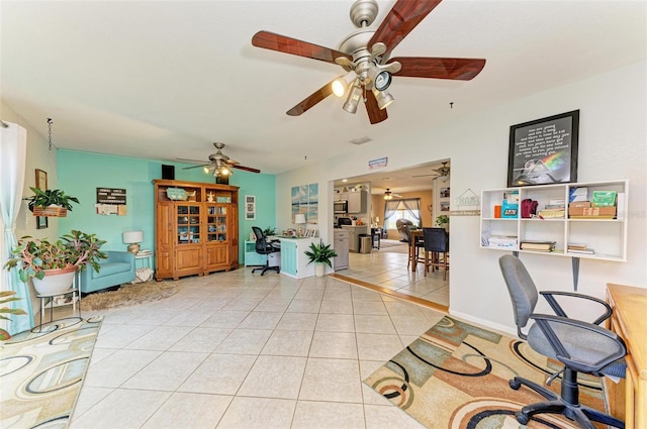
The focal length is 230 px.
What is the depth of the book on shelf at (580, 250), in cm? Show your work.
Edges: (567, 250), (594, 251)
Actual size ≈ 24.6 cm
Size in pixels = √((594 - 567)² + (251 - 250)²) = 27 px
Distance from the camera = focal length · actual size / size in pixels = 230 · 24.6 / 27 = 209.6 cm
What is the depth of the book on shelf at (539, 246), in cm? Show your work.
Edges: (519, 246), (555, 246)
Actual size ≈ 34.8 cm
Size in pixels = 555 - 519 = 36 px
Distance from the camera = focal length · actual size / size in pixels = 230 · 34.8 / 36 = 222.3 cm
